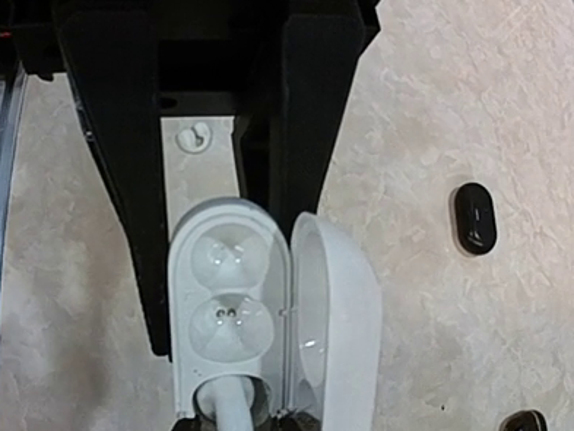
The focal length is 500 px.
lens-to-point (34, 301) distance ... 0.330 metres.
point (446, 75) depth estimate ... 0.497 metres.
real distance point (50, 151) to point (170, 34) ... 0.299 metres.
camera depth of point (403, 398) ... 0.387 metres.
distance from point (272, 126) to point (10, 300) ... 0.305 metres.
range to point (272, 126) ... 0.109 metres.
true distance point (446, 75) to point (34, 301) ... 0.445 metres.
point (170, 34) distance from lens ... 0.111 metres.
